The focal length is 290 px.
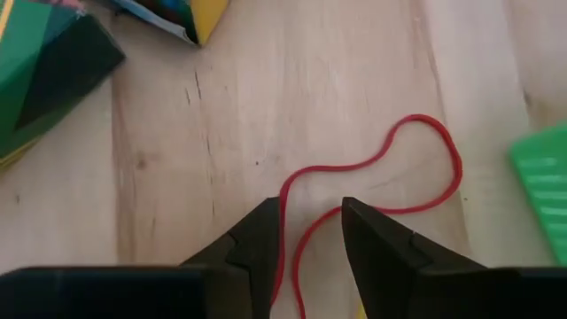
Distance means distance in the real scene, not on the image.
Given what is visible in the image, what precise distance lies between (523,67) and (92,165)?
0.631 feet

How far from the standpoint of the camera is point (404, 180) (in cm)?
11.9

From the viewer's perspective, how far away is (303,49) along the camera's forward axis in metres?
0.120

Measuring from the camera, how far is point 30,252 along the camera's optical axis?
91mm

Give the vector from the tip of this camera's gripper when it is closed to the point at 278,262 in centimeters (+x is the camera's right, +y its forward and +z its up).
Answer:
(-1.3, -0.5, -1.8)

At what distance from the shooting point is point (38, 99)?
8.6 centimetres

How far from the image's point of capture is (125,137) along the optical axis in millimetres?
103

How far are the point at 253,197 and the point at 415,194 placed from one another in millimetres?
66

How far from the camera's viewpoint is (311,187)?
0.112m

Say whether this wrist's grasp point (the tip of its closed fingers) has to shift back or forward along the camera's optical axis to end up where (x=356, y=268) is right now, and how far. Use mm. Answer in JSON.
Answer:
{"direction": "back", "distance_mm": 19}

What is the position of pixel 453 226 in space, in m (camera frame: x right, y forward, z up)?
(0.070, 0.119, -0.027)

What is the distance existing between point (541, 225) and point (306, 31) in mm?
134

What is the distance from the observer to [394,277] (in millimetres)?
66

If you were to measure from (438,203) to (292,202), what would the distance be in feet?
0.203

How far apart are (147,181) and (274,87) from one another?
59 millimetres

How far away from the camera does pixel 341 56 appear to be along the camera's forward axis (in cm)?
12.3

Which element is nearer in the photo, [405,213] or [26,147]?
[26,147]

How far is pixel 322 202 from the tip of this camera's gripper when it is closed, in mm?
5

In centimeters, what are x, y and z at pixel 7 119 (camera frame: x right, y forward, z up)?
(-8.0, 8.1, 1.2)

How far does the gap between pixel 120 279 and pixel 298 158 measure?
0.083 meters

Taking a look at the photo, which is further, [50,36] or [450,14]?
[450,14]

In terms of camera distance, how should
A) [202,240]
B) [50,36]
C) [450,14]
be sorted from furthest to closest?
[450,14], [202,240], [50,36]

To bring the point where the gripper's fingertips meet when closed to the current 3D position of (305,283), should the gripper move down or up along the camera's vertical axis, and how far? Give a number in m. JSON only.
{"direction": "down", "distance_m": 0.026}

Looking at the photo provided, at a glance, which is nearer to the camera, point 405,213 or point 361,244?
point 361,244

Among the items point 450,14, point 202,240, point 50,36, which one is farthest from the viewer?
point 450,14

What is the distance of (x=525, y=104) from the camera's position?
0.135 metres

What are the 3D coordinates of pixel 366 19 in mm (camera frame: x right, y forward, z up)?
(36, 128, 64)
